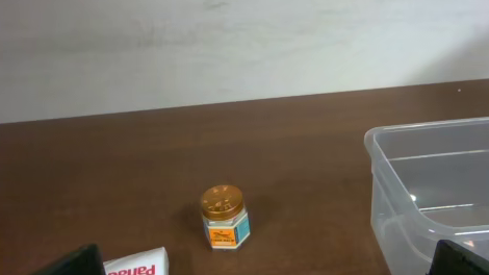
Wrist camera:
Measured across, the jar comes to 3.9 cm.
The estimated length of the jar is 5.9 cm.
